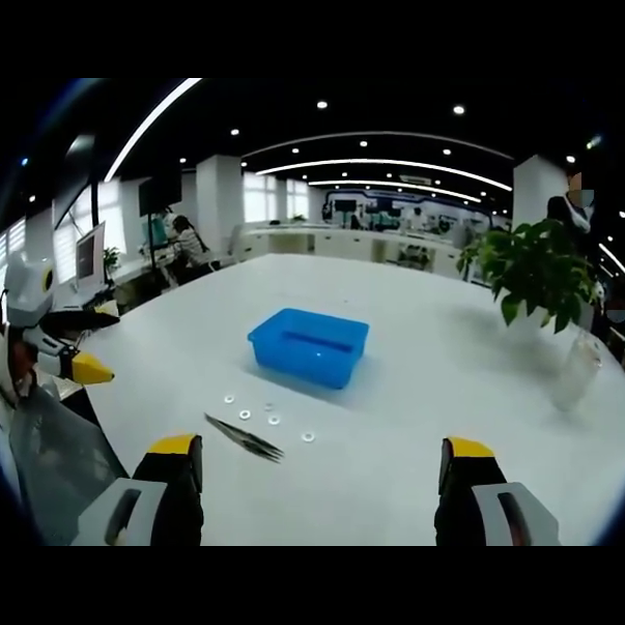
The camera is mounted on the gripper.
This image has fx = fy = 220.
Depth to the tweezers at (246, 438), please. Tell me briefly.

Roughly 22.1 centimetres from the viewpoint.

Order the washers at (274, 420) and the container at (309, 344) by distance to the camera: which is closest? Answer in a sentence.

It looks like the washers is nearer.

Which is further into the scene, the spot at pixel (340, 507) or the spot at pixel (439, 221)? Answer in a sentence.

The spot at pixel (439, 221) is further.

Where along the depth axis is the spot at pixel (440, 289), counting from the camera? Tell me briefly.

Depth: 71.9 centimetres.

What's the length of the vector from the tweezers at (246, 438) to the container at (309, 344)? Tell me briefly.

About 21.1 centimetres.

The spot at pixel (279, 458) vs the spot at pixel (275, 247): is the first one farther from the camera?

nope

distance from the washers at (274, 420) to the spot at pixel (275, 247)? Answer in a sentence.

I'd say 337.9 centimetres.

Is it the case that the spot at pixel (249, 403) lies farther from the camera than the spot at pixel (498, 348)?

nope

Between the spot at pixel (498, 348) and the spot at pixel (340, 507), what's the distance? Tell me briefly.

Roughly 47.6 centimetres.

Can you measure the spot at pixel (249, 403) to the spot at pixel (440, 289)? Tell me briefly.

About 75.2 centimetres apart.

